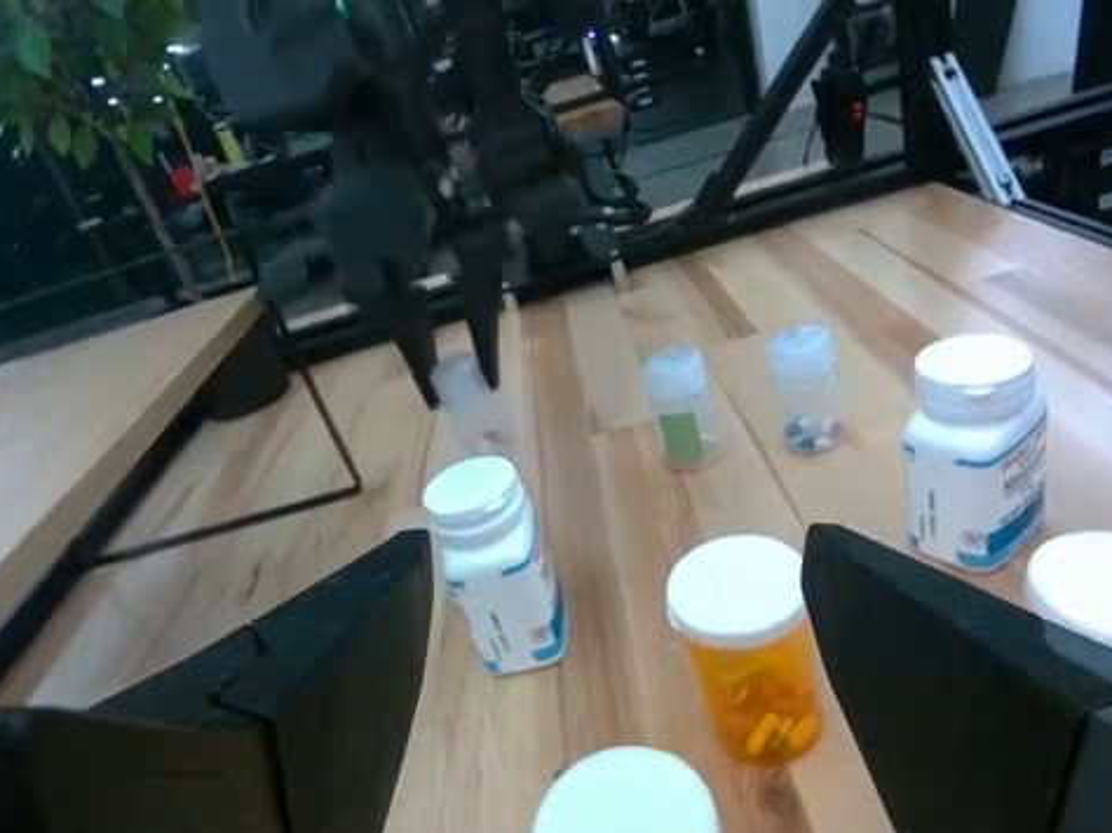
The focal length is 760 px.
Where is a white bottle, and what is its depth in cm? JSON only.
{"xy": [496, 566], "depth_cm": 29.3}
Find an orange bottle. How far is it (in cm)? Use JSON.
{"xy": [735, 599], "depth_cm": 22.8}
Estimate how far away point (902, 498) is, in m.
0.34
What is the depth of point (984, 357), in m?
0.27
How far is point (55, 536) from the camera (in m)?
0.24
